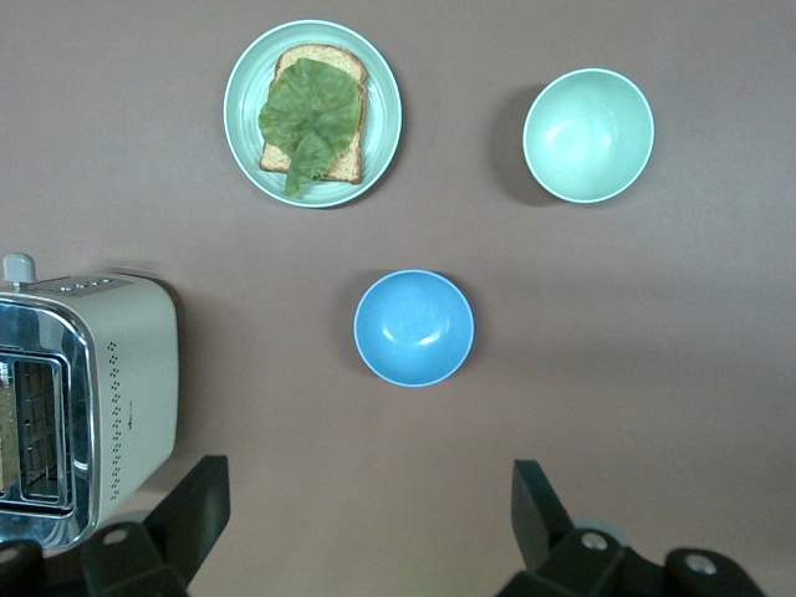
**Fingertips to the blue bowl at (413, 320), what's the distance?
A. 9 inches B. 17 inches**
B

